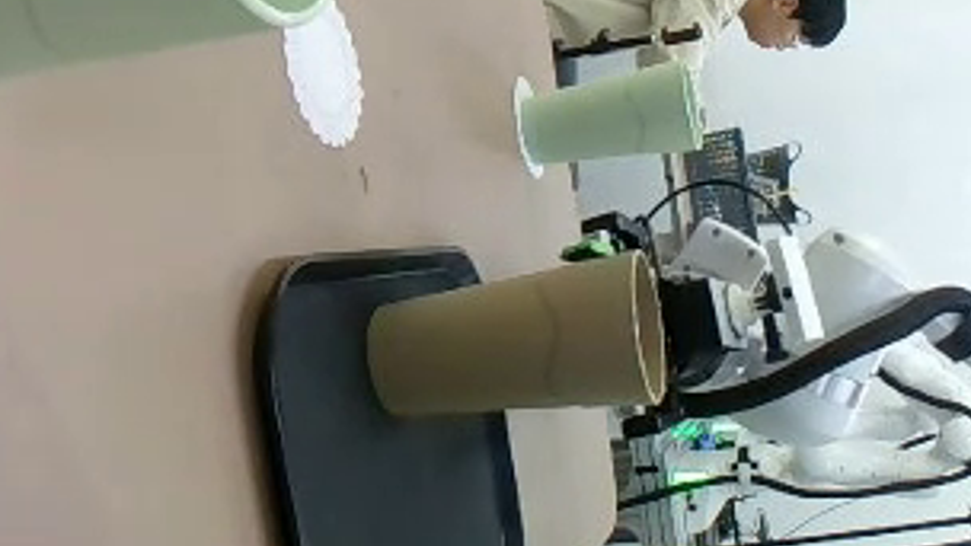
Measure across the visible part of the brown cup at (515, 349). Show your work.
Physical size ≈ 6.7 cm
Endpoints: (505, 283), (525, 406)
Apparent size = √((525 - 505)² + (406 - 283)²) = 125 px
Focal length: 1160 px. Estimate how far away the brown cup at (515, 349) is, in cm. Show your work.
Depth = focal length × physical size / apparent size = 1160 × 6.7 / 125 = 62.2 cm
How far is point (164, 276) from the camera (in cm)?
45.6
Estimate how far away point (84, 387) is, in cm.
39.0
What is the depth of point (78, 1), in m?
0.22
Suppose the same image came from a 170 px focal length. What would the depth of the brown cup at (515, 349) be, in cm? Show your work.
Depth = focal length × physical size / apparent size = 170 × 6.7 / 125 = 9.1 cm
